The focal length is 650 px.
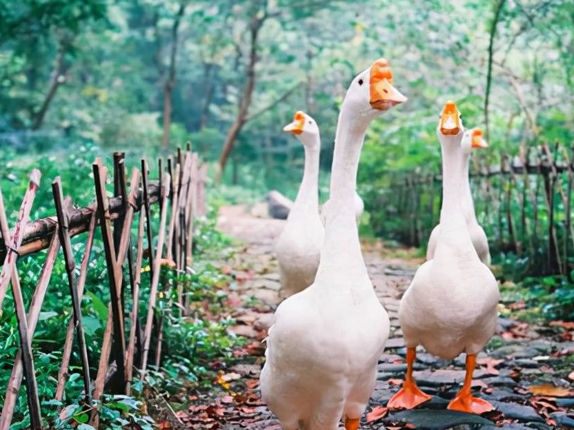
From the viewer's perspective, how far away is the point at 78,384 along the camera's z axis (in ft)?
9.89

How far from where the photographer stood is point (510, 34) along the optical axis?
427 inches

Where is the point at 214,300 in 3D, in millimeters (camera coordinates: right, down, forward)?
(-689, 807, 6157)

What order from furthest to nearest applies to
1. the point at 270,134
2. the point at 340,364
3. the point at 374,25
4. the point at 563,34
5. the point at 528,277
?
the point at 270,134 > the point at 374,25 > the point at 563,34 > the point at 528,277 > the point at 340,364

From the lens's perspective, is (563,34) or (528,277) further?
(563,34)

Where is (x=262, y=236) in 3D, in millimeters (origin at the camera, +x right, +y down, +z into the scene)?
(-420, 374, 11179)

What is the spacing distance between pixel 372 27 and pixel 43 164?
27.9ft

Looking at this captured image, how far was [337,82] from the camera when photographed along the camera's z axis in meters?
18.5

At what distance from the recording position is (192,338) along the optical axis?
14.7ft

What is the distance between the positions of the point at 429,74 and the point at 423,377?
36.1 ft

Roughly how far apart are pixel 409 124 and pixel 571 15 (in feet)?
10.0

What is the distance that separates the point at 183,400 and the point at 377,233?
8.64 metres

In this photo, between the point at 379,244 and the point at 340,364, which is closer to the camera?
the point at 340,364

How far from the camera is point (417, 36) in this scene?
38.8 feet

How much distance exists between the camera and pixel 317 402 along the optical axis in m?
2.72

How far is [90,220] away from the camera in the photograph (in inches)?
117

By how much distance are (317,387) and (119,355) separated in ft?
3.83

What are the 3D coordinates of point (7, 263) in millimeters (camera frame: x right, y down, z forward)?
(-963, 168, 2237)

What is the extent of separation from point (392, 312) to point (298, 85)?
11972 mm

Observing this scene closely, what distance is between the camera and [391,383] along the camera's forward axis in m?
4.39

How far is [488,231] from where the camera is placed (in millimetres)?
8483

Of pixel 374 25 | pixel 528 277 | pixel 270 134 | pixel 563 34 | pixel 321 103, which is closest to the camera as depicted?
pixel 528 277

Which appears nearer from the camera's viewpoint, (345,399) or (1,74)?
(345,399)
